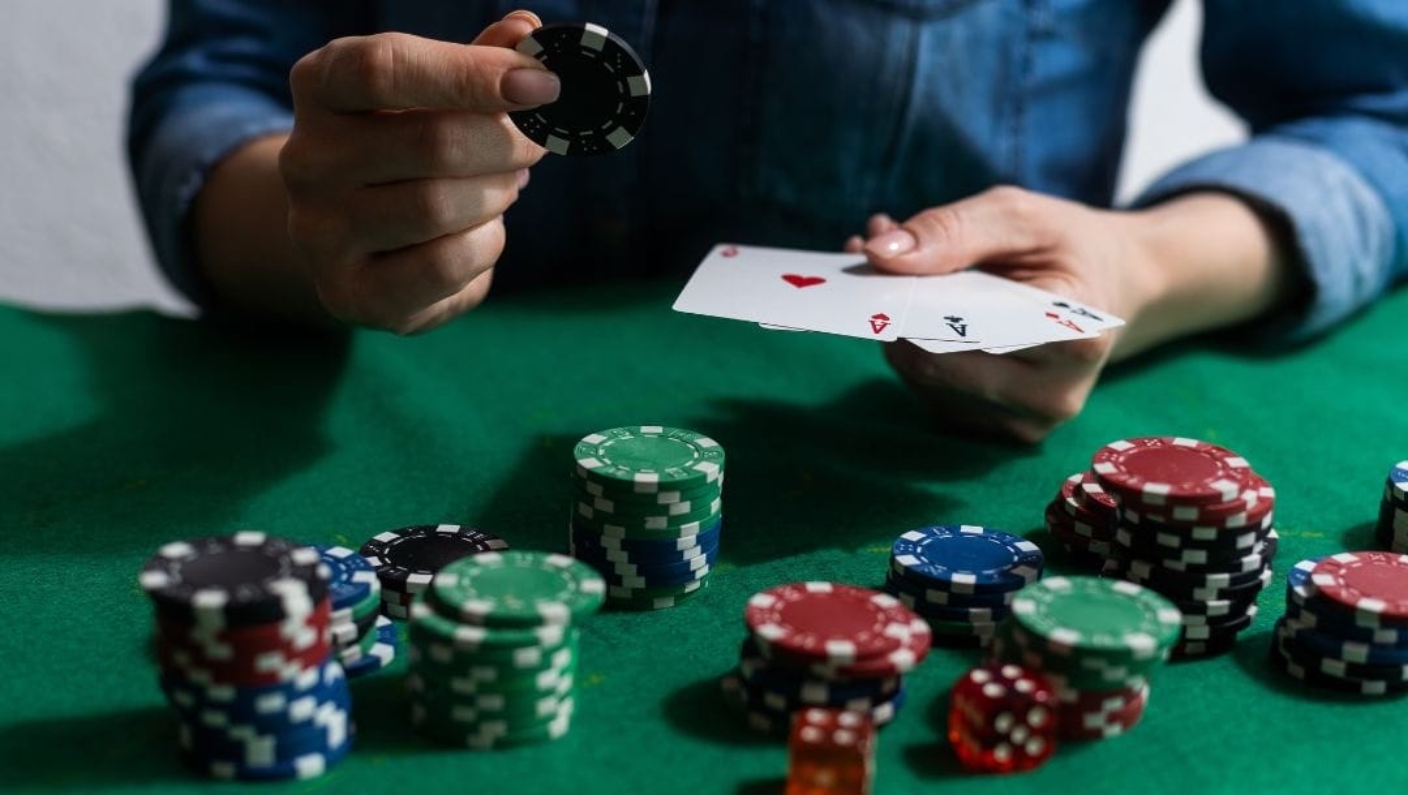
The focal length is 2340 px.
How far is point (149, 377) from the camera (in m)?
0.78
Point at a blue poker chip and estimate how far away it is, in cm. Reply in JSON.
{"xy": [256, 696], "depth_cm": 50.6}
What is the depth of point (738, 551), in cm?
64.2
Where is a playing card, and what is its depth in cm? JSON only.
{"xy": [798, 289], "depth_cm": 69.3}
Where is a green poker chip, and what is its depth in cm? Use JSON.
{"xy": [518, 589], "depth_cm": 54.0}
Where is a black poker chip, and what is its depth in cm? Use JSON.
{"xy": [234, 580], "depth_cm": 50.9}
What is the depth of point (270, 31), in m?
0.86
